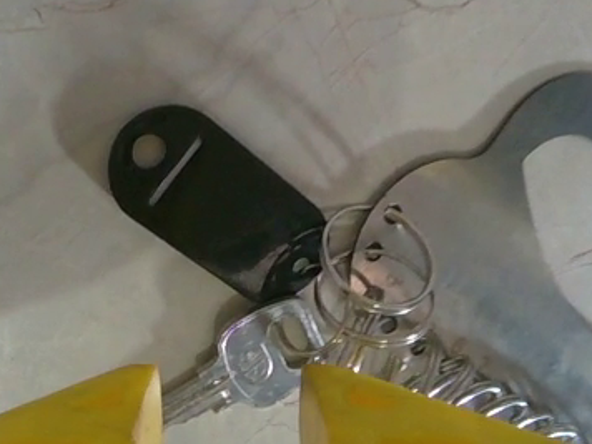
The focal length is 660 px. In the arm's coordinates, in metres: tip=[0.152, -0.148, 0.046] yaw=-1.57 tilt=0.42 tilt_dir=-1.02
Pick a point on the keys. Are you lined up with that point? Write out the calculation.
Keys: pixel (260, 351)
Going straight down, the gripper lands at: (168, 304)
Offset right in the picture ≈ 0.018 m
Offset up in the picture ≈ -0.013 m
Picture right, in the arm's axes = (cos(yaw), sin(yaw)) = (cos(-1.57), sin(-1.57)) = (0.001, -1.000)
Picture up, in the arm's axes = (-sin(yaw), cos(yaw)) = (1.000, 0.001)
Move = offset right * picture right + offset up * picture up = 0.018 * (0.001, -1.000) + (-0.013) * (1.000, 0.001) = (-0.013, -0.018) m
Goal = tip + move = (0.152, -0.148) + (-0.013, -0.018) = (0.139, -0.166) m
Distance to move = sqrt((-0.013)^2 + (-0.018)^2) = 0.022 m
Lined up (within 0.02 m)? 0.022 >= 0.02, so no
